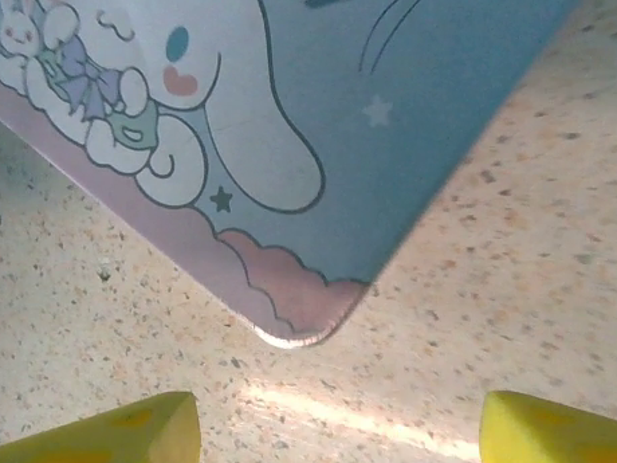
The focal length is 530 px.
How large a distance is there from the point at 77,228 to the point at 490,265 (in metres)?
0.177

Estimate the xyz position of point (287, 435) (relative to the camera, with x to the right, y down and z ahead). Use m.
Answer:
(-0.008, 0.083, 0.215)

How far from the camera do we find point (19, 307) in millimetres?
259

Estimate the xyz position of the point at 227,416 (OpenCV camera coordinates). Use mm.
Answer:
(-34, 78, 225)

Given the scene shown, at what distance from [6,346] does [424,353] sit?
0.684 ft

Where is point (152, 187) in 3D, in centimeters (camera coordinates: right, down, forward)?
(-3.8, -1.1, 12.9)

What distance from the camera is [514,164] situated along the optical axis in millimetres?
167

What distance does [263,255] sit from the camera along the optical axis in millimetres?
121

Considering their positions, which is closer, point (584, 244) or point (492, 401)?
point (492, 401)

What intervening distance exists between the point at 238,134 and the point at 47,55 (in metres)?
0.058

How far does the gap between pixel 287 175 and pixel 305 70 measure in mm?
22

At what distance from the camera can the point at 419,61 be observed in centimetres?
10.1

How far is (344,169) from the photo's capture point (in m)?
0.110

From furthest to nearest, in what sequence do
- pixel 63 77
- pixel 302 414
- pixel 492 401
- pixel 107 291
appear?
pixel 107 291, pixel 302 414, pixel 63 77, pixel 492 401

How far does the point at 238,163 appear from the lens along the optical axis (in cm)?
11.9

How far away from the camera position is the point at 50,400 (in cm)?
26.2

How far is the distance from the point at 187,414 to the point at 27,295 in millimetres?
202

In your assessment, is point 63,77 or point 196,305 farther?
point 196,305

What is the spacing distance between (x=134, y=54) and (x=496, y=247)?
4.89 inches

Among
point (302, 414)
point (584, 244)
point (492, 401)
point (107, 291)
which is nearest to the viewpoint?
point (492, 401)

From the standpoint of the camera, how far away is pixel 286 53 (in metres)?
0.111

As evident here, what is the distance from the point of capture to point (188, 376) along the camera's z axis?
229 millimetres
